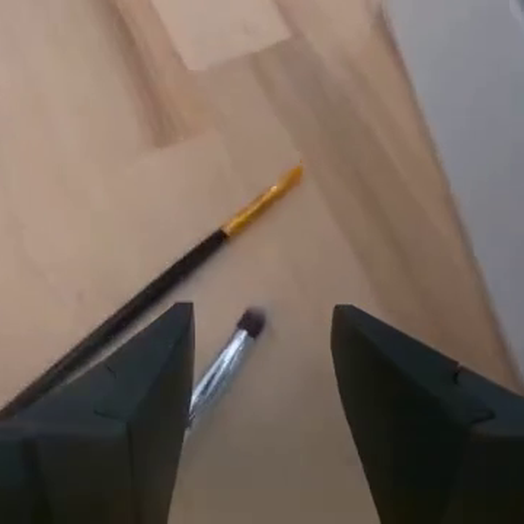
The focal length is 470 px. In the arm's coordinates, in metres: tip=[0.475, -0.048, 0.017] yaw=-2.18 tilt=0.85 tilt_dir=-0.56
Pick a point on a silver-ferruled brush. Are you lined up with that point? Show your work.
Silver-ferruled brush: at (219, 368)
Where the gripper would land if lowered vertically: (269, 369)
Offset right in the image: about -0.014 m
Offset up in the image: about 0.000 m
Image right, in the arm's axes = (cos(yaw), sin(yaw)) = (cos(-2.18), sin(-2.18)) = (-0.572, -0.820)
Image up, in the arm's axes = (-sin(yaw), cos(yaw)) = (0.820, -0.572)
Move = offset right * image right + offset up * image up = -0.014 * (-0.572, -0.820) + 0.000 * (0.820, -0.572) = (0.008, 0.011) m
Target = tip + move = (0.475, -0.048) + (0.008, 0.011) = (0.483, -0.037) m
Distance to move = sqrt(0.008^2 + 0.011^2) = 0.014 m
Lined up (within 0.02 m)? 0.014 < 0.02, so yes
